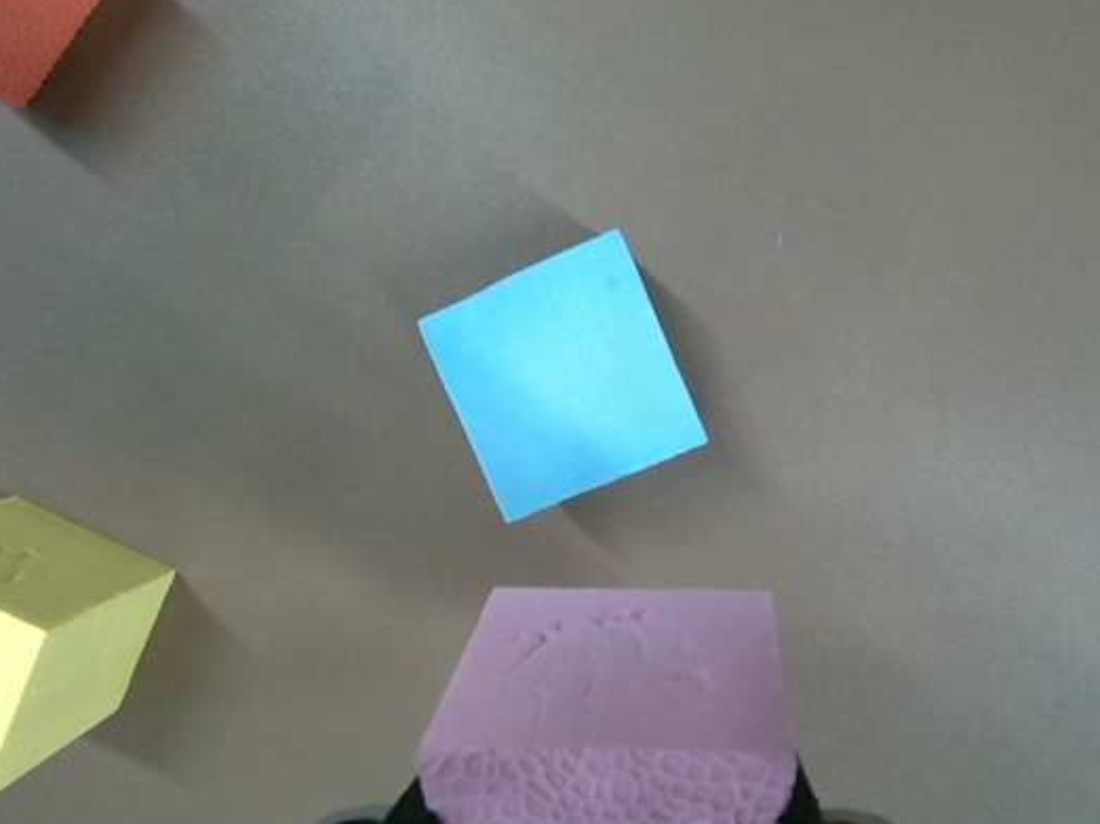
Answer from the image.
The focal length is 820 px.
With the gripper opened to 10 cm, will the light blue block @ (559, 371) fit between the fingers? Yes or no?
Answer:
Yes
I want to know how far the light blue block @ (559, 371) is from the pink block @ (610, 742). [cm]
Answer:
12.0
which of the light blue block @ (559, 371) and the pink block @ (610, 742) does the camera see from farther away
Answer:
light blue block
